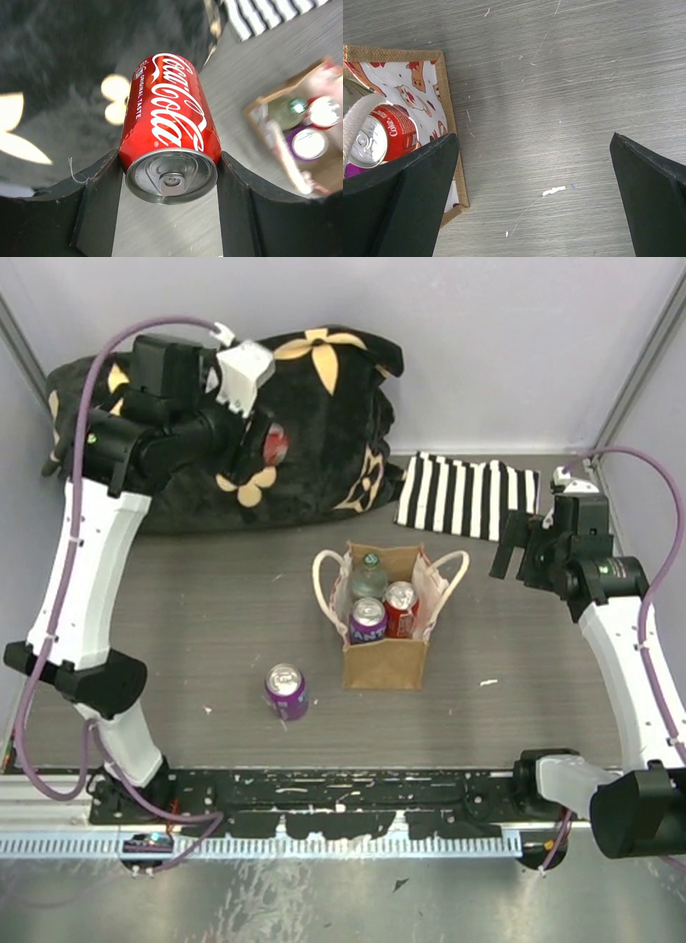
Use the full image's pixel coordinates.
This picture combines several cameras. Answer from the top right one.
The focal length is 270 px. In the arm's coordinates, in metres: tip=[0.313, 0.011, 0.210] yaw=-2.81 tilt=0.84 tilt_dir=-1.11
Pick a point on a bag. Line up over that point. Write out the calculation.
Bag: at (403, 55)
Going straight down, the gripper lands at: (558, 114)
Error right in the picture ≈ -0.154 m
Error up in the picture ≈ 0.067 m
Picture right, in the arm's axes = (cos(yaw), sin(yaw)) = (cos(-2.81), sin(-2.81)) = (-0.946, -0.326)
Picture up, in the arm's axes = (-sin(yaw), cos(yaw)) = (0.326, -0.946)
Move = error right × picture right + error up × picture up = -0.154 × (-0.946, -0.326) + 0.067 × (0.326, -0.946) = (0.168, -0.013) m
Goal = tip + move = (0.313, 0.011) + (0.168, -0.013) = (0.481, -0.002) m
Length of the move = √(0.168² + (-0.013)²) = 0.169 m
Already lined up (within 0.02 m)? 0.169 ≥ 0.02, so no
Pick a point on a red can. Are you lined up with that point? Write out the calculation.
Red can: at (379, 134)
Going straight down, the gripper lands at: (558, 114)
Error right in the picture ≈ -0.163 m
Error up in the picture ≈ -0.012 m
Picture right, in the arm's axes = (cos(yaw), sin(yaw)) = (cos(-2.81), sin(-2.81)) = (-0.946, -0.326)
Picture up, in the arm's axes = (-sin(yaw), cos(yaw)) = (0.326, -0.946)
Move = error right × picture right + error up × picture up = -0.163 × (-0.946, -0.326) + (-0.012) × (0.326, -0.946) = (0.150, 0.064) m
Goal = tip + move = (0.313, 0.011) + (0.150, 0.064) = (0.463, 0.075) m
Length of the move = √(0.150² + 0.064²) = 0.163 m
Lined up (within 0.02 m)? 0.163 ≥ 0.02, so no
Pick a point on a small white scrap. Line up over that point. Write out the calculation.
Small white scrap: at (554, 191)
Going straight down, the gripper lands at: (558, 114)
Error right in the picture ≈ -0.005 m
Error up in the picture ≈ -0.101 m
Picture right, in the arm's axes = (cos(yaw), sin(yaw)) = (cos(-2.81), sin(-2.81)) = (-0.946, -0.326)
Picture up, in the arm's axes = (-sin(yaw), cos(yaw)) = (0.326, -0.946)
Move = error right × picture right + error up × picture up = -0.005 × (-0.946, -0.326) + (-0.101) × (0.326, -0.946) = (-0.028, 0.097) m
Goal = tip + move = (0.313, 0.011) + (-0.028, 0.097) = (0.285, 0.108) m
Length of the move = √((-0.028)² + 0.097²) = 0.101 m
Already lined up (within 0.02 m)? 0.101 ≥ 0.02, so no
